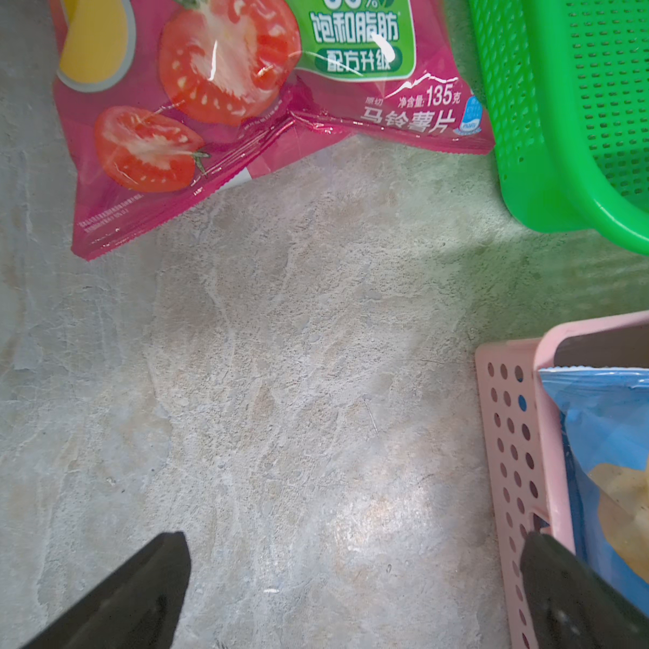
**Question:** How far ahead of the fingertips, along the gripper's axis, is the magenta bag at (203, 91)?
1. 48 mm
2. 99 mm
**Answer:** 2.

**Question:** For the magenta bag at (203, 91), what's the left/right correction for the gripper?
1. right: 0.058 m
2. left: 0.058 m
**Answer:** 2.

